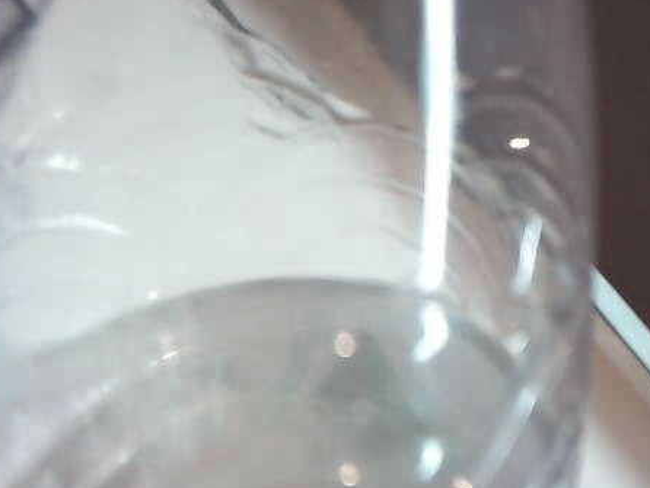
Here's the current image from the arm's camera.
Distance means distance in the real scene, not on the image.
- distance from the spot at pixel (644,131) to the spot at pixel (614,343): 13.3 cm
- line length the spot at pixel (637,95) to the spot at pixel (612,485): 21.3 cm
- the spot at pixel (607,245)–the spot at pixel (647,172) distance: 5.1 cm
